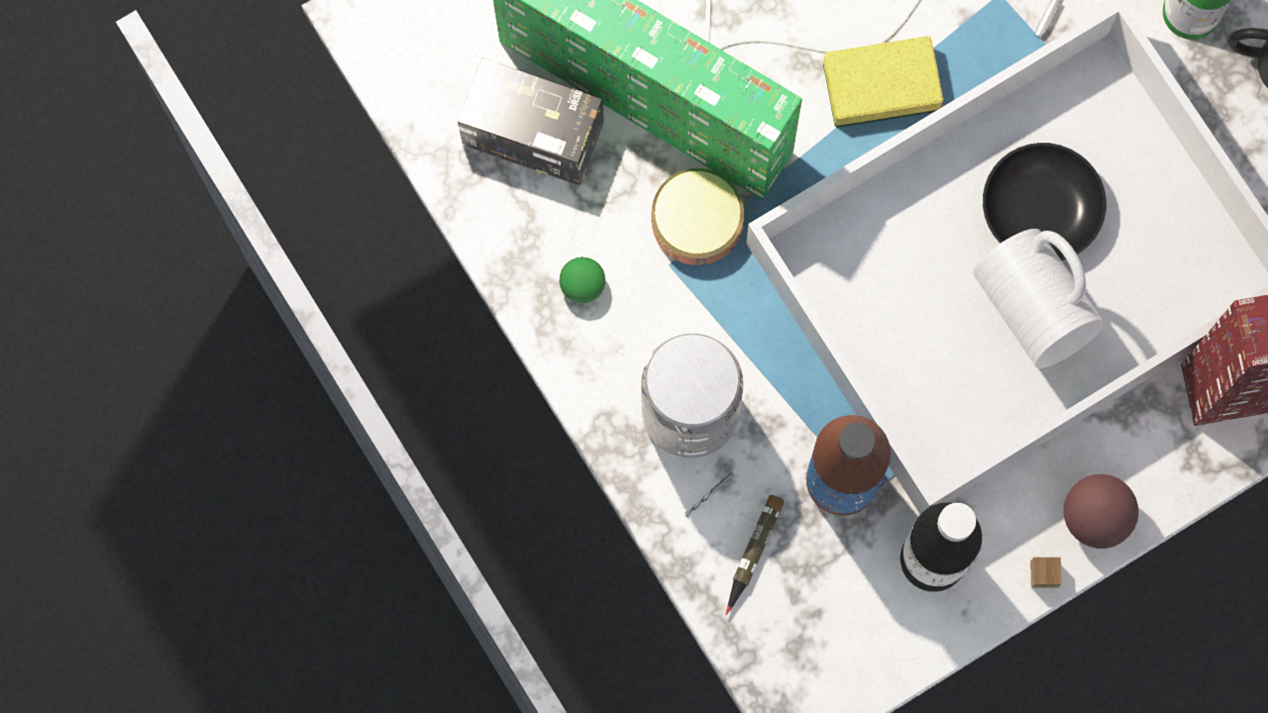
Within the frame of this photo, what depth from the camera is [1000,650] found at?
11.728 feet

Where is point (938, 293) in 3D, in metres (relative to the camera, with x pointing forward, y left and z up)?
(2.888, -0.279, 0.058)

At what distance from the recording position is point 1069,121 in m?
2.920

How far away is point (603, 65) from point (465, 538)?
94.2cm

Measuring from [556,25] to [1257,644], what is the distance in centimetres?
127.7

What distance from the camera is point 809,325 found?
2.829 metres

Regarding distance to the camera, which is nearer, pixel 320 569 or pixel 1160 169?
pixel 1160 169

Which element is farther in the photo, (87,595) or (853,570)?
(87,595)

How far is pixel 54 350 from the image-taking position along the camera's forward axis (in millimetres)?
3650

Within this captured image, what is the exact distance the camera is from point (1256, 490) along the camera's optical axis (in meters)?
3.610

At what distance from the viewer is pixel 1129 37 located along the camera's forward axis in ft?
9.444

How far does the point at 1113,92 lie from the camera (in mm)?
2926

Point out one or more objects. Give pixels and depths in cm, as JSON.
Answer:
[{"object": "bottle", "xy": [847, 464], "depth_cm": 268.2}, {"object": "sponge", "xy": [883, 81], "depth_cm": 289.9}]

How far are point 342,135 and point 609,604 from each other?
25.09 inches

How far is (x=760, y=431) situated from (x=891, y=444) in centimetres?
13.9

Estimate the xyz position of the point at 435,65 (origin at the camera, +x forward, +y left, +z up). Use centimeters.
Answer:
(294.0, 18.5, 27.1)

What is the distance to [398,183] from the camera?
368.8cm

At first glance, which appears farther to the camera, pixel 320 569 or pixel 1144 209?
pixel 320 569
